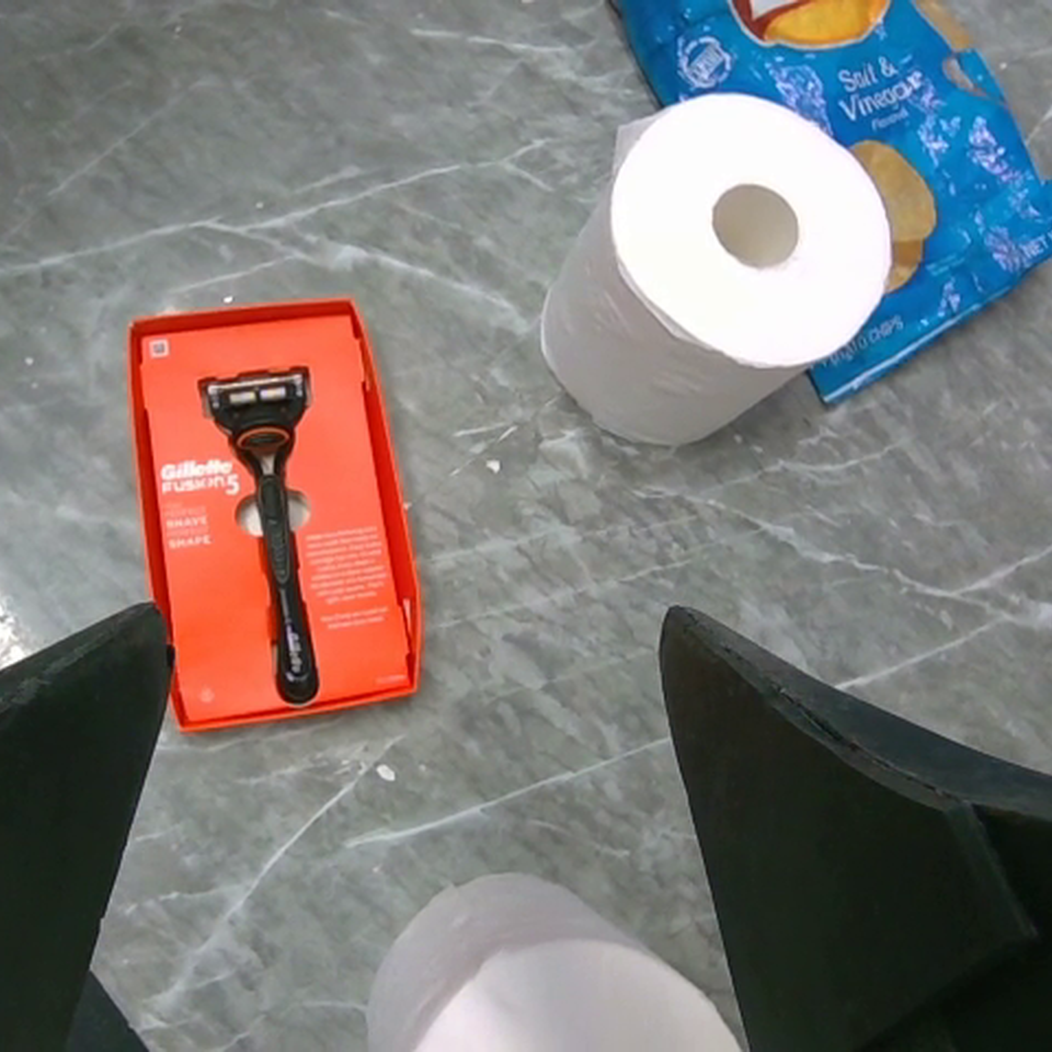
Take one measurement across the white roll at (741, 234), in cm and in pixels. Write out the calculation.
Real size ~ 14.3 cm
Endpoints: (651, 441), (795, 112)
Size in pixels = sqrt((795 - 651)**2 + (441 - 112)**2) = 359 px
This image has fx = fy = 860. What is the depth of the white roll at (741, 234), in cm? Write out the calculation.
Distance = focal length * real size / size in pixels = 860 * 14.3 / 359 = 34.3 cm
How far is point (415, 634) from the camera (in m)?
0.354
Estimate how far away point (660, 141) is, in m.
0.322
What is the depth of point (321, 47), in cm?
42.4
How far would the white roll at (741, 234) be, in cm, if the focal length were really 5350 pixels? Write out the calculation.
Distance = focal length * real size / size in pixels = 5350 * 14.3 / 359 = 213.1 cm
